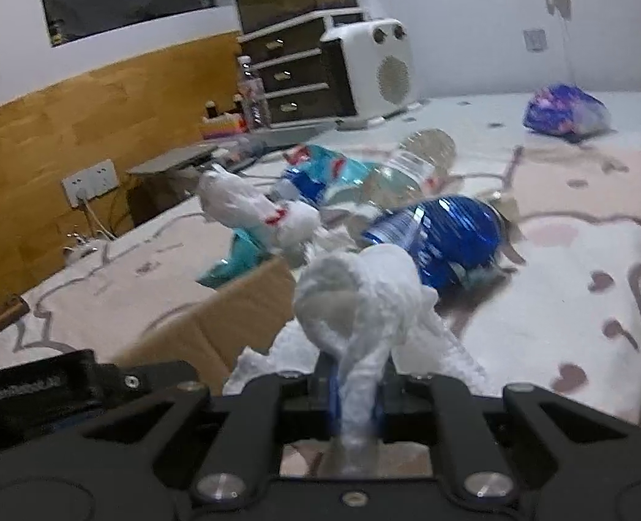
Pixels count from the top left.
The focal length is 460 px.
What's the depth of pixel (241, 291) in this frame? In inches, please. Format: JSON
=> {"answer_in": 11.1}
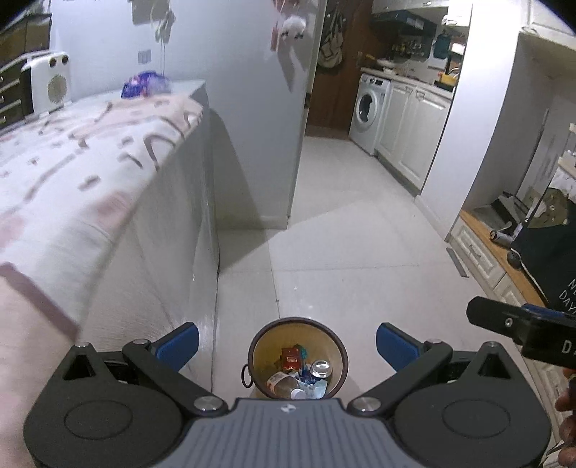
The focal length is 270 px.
What's the depth of pixel (70, 195) in this frame? In inches, please. Format: JSON
=> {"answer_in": 6.4}
